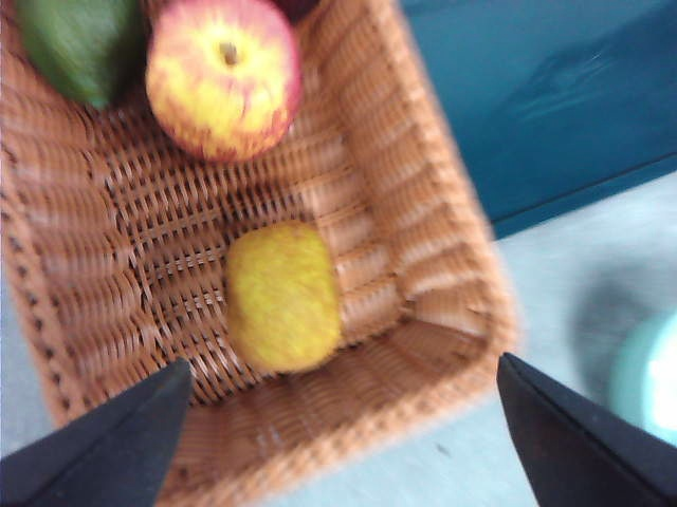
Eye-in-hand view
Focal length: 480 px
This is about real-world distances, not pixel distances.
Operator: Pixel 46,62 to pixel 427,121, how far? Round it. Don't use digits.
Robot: eighteen centimetres
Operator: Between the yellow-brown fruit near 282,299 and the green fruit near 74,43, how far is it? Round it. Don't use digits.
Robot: fifteen centimetres
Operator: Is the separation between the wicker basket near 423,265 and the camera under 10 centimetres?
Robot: no
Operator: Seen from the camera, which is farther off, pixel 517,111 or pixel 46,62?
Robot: pixel 517,111
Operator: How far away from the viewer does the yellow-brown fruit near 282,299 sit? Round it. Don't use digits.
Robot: twenty-one centimetres
